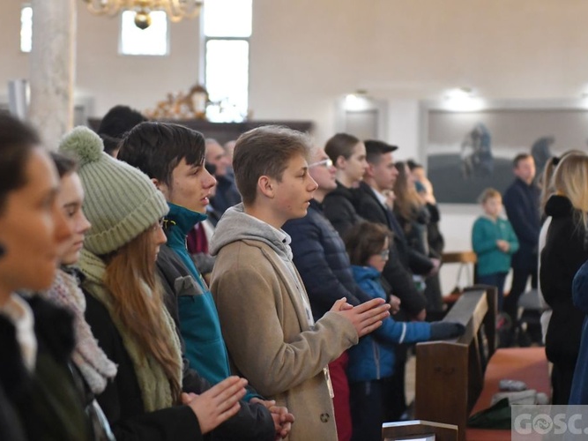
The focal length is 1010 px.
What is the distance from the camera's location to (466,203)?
52.9 ft

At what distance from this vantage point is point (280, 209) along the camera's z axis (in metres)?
3.34

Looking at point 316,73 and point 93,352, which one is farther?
point 316,73

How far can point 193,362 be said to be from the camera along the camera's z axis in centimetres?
294

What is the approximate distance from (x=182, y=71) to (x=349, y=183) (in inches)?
431

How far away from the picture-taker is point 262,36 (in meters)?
16.5

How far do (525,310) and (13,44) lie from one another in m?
10.2

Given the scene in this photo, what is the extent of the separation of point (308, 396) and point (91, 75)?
14.1 meters

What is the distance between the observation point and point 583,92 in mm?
15658

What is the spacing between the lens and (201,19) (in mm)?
16809

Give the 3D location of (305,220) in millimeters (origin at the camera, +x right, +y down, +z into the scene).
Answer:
(53, -2, 4664)

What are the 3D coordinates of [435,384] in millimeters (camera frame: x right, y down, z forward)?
(661, 770, 4712)

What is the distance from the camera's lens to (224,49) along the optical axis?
16.9 meters

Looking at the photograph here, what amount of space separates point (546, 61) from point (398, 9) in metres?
2.48

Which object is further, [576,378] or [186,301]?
[576,378]

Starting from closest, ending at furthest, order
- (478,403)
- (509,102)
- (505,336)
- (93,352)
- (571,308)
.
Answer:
(93,352) < (571,308) < (478,403) < (505,336) < (509,102)

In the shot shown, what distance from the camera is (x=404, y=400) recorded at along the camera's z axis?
20.7 feet

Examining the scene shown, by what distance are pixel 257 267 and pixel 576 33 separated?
540 inches

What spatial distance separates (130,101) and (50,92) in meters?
8.70

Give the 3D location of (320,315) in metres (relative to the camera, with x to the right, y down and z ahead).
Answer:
(0.12, 0.45, 4.73)

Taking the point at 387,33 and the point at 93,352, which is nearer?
the point at 93,352

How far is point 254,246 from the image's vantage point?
3.26 meters

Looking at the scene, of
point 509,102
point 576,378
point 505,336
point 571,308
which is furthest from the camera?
point 509,102
